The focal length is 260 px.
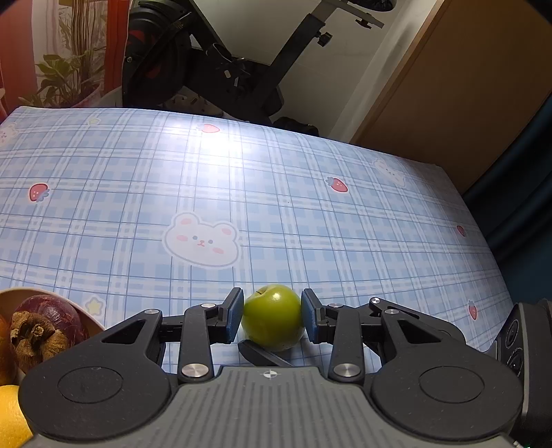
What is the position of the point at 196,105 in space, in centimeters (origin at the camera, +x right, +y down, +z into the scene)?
(-33.5, -57.6, 103.5)

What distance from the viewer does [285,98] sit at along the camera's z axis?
1052 mm

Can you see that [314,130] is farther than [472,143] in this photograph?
Yes

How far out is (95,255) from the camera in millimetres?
176

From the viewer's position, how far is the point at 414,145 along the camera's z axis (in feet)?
1.61

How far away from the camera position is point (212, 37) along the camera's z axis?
675 millimetres

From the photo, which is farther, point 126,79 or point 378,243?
point 126,79

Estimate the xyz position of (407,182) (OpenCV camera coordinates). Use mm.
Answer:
(233, -86, 390)

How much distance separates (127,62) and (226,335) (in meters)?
1.12

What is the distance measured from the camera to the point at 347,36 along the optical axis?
2.531 feet

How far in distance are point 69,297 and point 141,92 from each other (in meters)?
1.04

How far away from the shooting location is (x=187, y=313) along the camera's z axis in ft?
0.31

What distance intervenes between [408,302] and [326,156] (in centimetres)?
22.2

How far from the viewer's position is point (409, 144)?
0.50 meters

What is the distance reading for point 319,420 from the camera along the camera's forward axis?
1.70 inches

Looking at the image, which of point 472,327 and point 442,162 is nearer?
point 472,327

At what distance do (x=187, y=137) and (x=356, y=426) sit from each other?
0.31m
